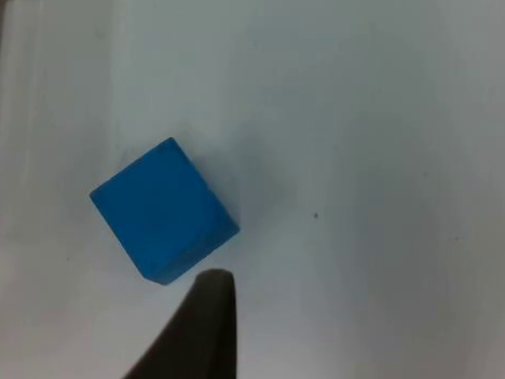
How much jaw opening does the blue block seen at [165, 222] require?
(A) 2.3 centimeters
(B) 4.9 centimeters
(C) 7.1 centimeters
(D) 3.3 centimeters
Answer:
B
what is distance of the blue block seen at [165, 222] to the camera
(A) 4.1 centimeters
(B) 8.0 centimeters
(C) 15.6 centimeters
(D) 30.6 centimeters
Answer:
D
